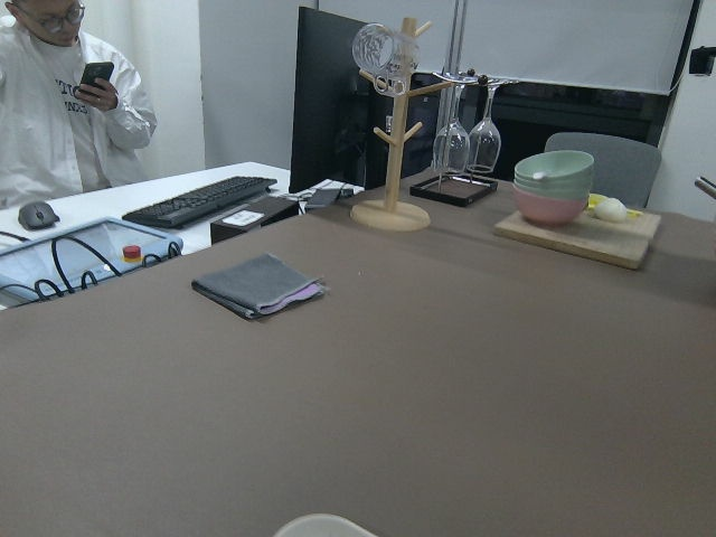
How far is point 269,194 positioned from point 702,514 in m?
1.14

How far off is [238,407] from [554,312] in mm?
408

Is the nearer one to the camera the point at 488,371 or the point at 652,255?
the point at 488,371

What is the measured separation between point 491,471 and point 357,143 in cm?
92.0

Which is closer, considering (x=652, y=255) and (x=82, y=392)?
(x=82, y=392)

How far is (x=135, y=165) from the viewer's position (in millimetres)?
1822

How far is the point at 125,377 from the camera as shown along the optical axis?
0.47 m

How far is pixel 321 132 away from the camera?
0.99 metres

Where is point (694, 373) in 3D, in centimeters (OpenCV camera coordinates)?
(35.0, 10.6, 54.0)

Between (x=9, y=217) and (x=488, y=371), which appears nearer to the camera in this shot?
(x=488, y=371)

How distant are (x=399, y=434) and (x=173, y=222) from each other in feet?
2.71

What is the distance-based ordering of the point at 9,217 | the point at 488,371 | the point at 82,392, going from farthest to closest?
the point at 9,217
the point at 488,371
the point at 82,392

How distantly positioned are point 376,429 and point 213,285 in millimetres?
295

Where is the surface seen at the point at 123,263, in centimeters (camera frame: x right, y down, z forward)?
(-39.2, -1.3, 86.9)

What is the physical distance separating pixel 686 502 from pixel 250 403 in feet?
1.12

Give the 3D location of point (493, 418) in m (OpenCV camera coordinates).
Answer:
(0.117, 0.128, 0.450)

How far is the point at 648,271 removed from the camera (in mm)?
808

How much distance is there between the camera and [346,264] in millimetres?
745

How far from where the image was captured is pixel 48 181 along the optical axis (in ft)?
5.12

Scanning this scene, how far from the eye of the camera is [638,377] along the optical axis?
52.6 centimetres

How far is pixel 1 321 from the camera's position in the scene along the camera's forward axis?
536 millimetres

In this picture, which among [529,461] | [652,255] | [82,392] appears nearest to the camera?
[529,461]

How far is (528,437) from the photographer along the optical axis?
0.43 m
